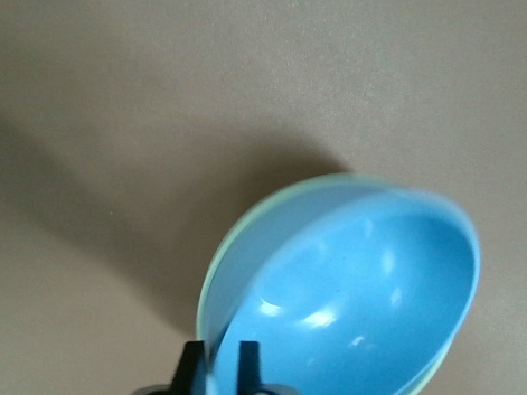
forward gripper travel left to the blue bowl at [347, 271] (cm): 5.2
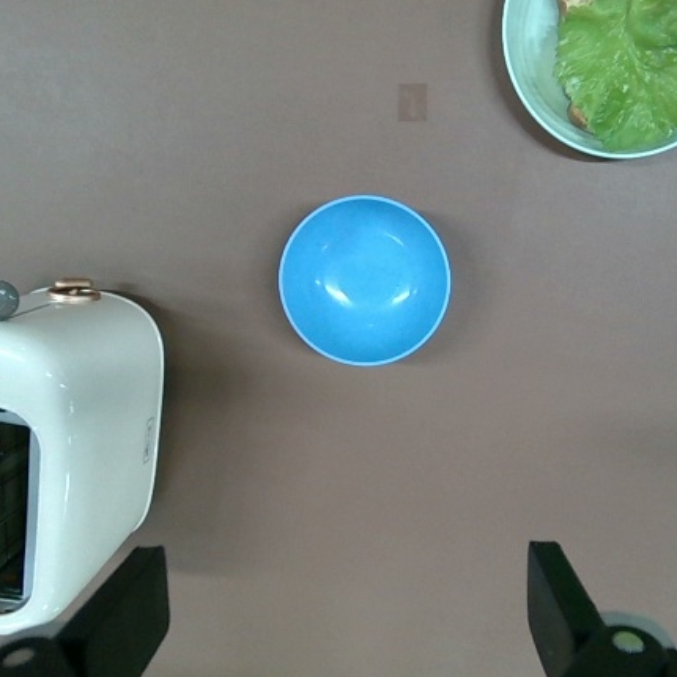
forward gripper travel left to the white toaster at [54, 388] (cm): 22.8
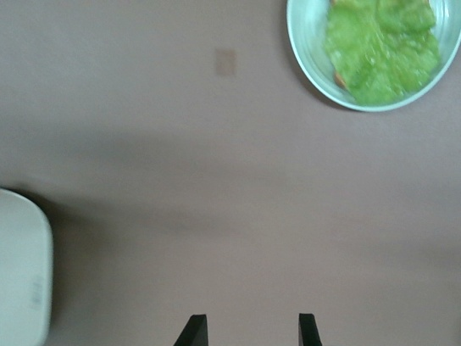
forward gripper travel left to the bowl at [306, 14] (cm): 22.1
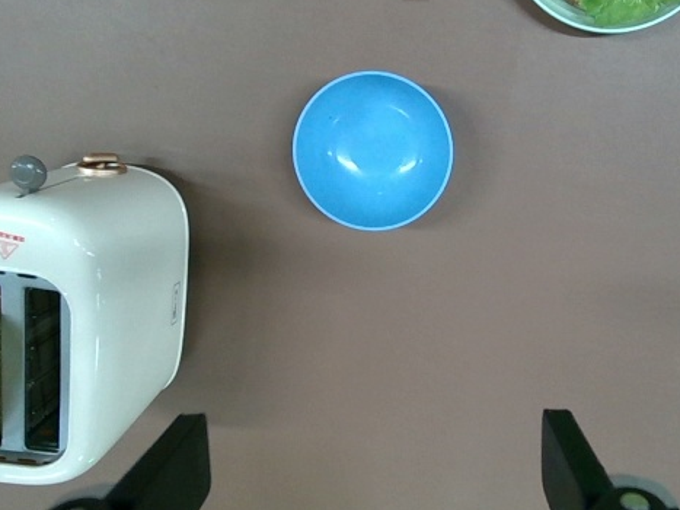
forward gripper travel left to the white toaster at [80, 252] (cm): 22.4
